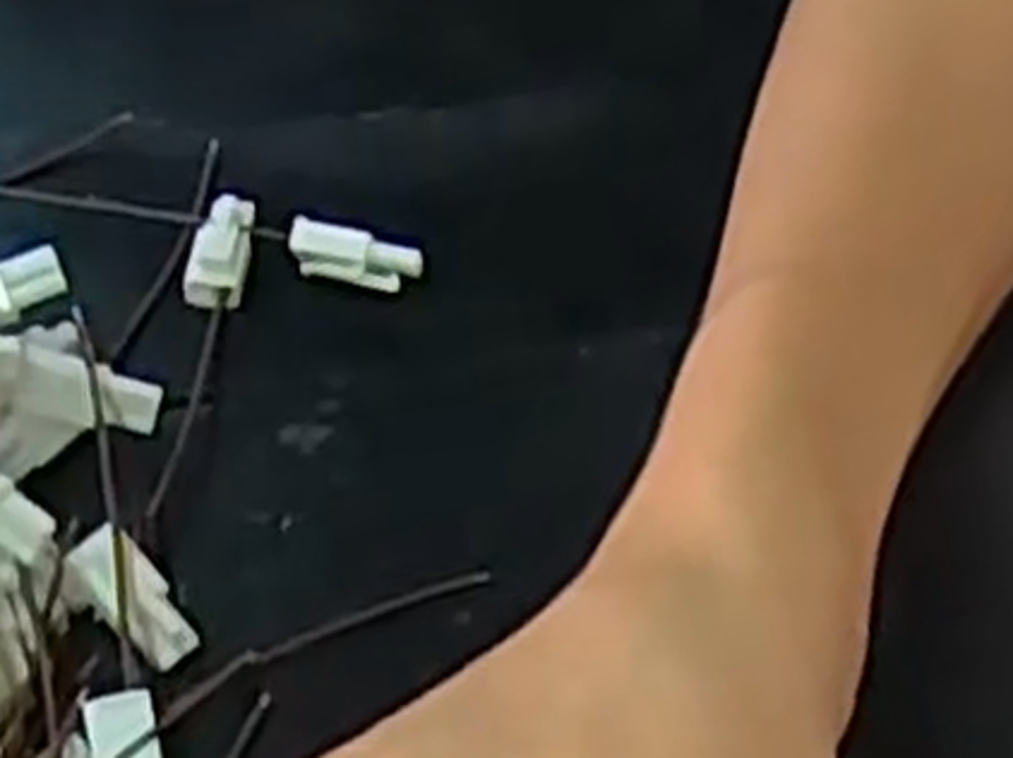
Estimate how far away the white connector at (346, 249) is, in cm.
35.1
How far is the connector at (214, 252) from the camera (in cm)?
35.5
